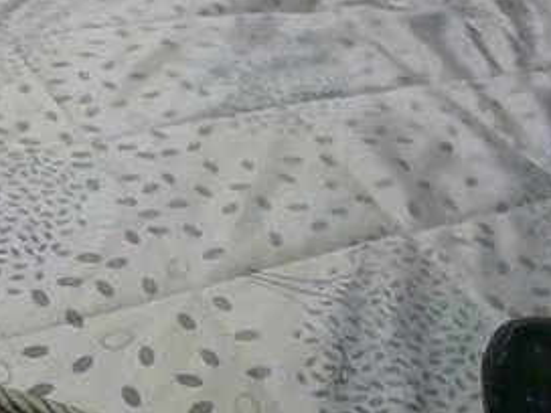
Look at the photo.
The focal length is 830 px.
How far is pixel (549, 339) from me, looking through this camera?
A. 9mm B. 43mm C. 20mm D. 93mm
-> D.
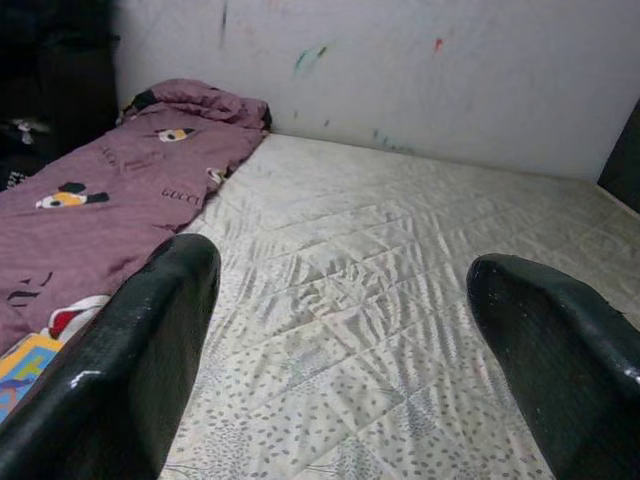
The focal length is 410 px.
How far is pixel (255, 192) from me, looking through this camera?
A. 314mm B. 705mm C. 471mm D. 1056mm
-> D.
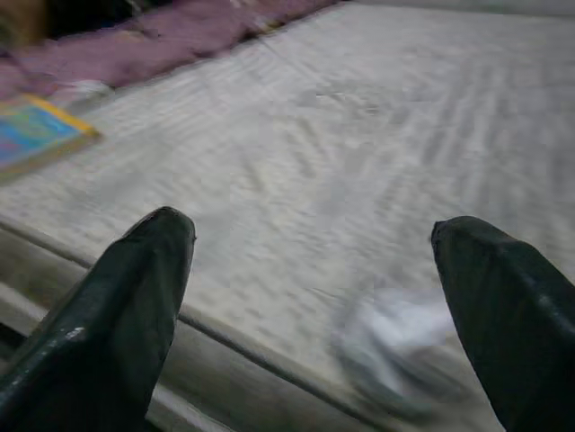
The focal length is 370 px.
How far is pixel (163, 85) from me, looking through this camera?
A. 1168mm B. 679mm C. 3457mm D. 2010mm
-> B.
